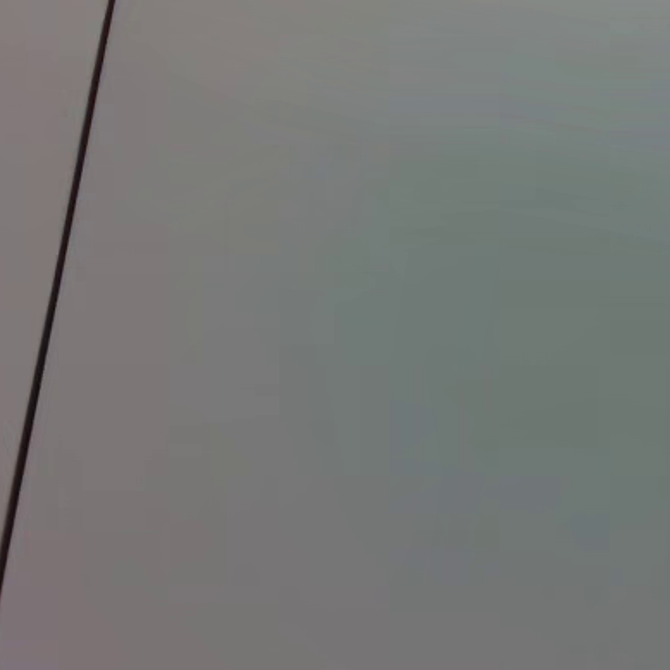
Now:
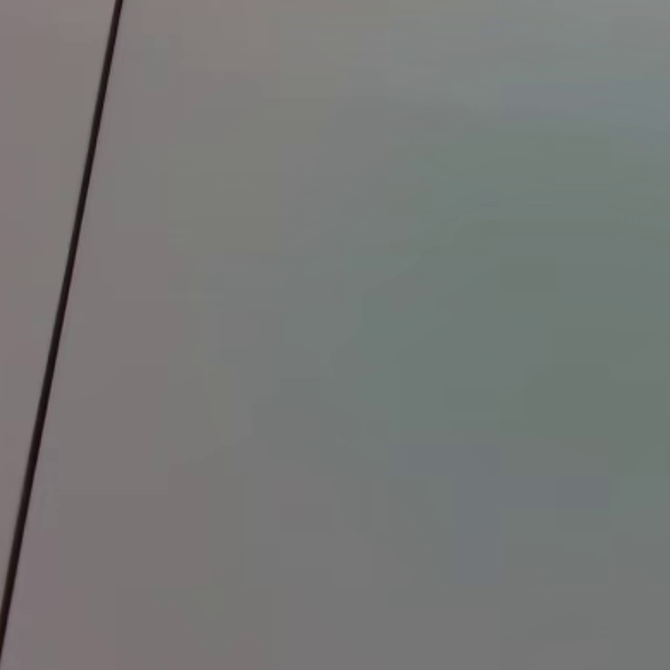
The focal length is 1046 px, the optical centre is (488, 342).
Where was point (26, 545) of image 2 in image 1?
[17, 537]
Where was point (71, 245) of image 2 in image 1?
[63, 240]
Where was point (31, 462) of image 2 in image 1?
[22, 455]
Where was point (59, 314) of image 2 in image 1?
[50, 308]
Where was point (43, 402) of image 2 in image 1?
[35, 395]
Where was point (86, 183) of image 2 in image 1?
[79, 178]
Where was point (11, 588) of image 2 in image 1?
[1, 580]
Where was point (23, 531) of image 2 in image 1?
[13, 523]
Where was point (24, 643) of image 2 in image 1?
[14, 634]
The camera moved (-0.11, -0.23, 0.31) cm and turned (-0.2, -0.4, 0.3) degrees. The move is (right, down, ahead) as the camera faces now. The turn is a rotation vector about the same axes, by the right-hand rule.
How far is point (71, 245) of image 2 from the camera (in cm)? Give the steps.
In image 1: (63, 240)
Lens distortion: small
Without the rotation = (63, 240) rotated by (0.2, 0.4, -0.3) degrees = (71, 239)
Shift in y = 239 − 245 = -6 px, too small to triangulate
Depth by eye ≈ 36.3 cm
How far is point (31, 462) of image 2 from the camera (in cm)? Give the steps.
In image 1: (22, 455)
Lens distortion: small
Without the rotation = (22, 455) rotated by (0.2, 0.4, -0.3) degrees = (31, 453)
Shift in y = 453 − 462 = -9 px, too small to triangulate
Depth by eye ≈ 34.1 cm
